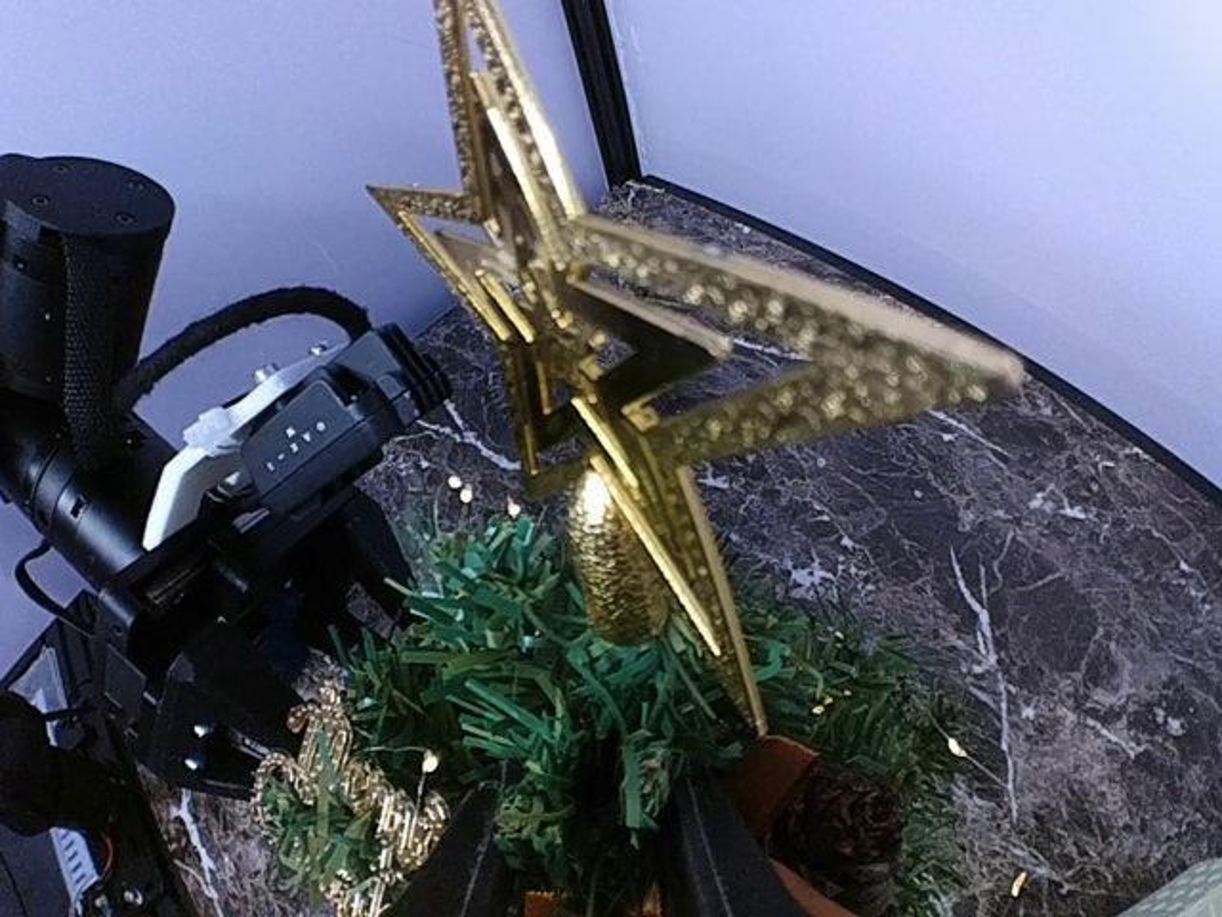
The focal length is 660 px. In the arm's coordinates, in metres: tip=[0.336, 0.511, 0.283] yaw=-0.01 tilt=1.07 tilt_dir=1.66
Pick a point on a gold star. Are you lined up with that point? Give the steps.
Gold star: pixel (562, 297)
Going straight down, the gripper lands at: (595, 792)
Offset right in the picture ≈ 0.010 m (measured parallel to the ground, though from here the point appears left of the landing spot)
Offset up in the picture ≈ 0.036 m
Picture right, in the arm's axes = (cos(yaw), sin(yaw)) = (cos(-0.01), sin(-0.01)) = (1.000, -0.010)
Picture up, in the arm's axes = (-sin(yaw), cos(yaw)) = (0.010, 1.000)
Move = offset right × picture right + offset up × picture up = 0.010 × (1.000, -0.010) + 0.036 × (0.010, 1.000) = (0.010, 0.036) m
Goal = tip + move = (0.336, 0.511) + (0.010, 0.036) = (0.346, 0.547) m
Distance to move = √(0.010² + 0.036²) = 0.037 m
Lined up (within 0.02 m)? 0.037 ≥ 0.02, so no
